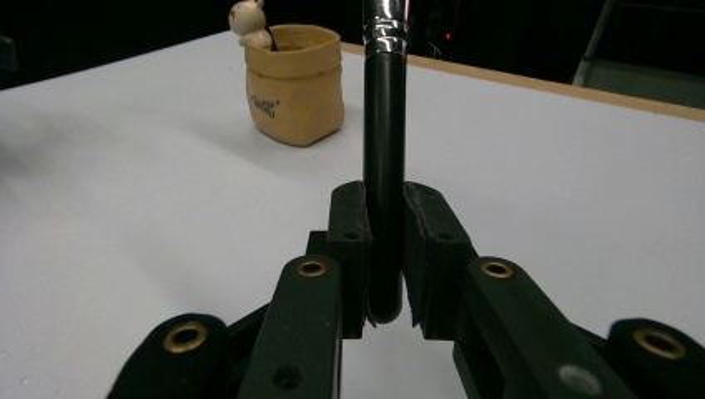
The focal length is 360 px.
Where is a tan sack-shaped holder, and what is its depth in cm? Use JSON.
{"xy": [295, 93], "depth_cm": 26.8}
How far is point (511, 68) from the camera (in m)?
1.556
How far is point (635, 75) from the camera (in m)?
1.343
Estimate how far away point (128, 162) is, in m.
0.286
